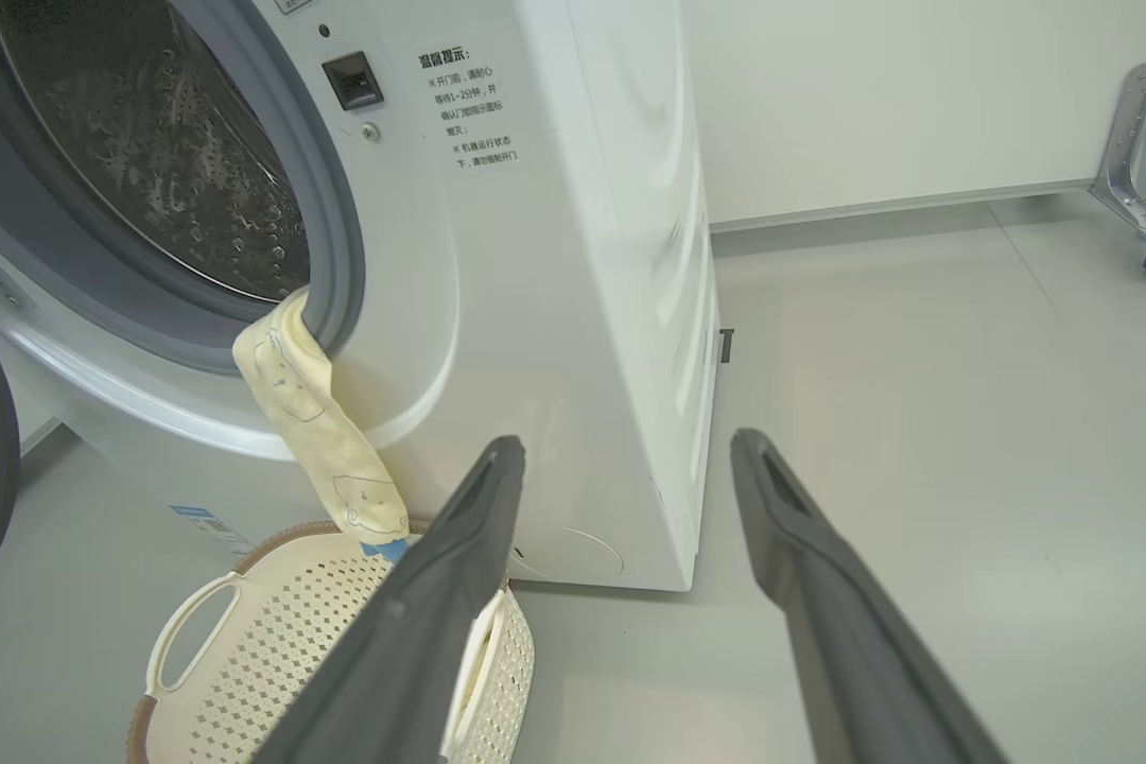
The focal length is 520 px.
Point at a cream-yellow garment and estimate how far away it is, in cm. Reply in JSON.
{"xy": [283, 362], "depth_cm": 36.1}
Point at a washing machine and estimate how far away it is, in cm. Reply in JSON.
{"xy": [420, 157], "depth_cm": 25.1}
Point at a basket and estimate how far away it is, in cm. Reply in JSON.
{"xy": [302, 582], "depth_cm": 51.4}
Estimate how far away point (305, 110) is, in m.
0.250
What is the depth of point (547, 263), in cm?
25.7
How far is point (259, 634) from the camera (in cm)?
48.5
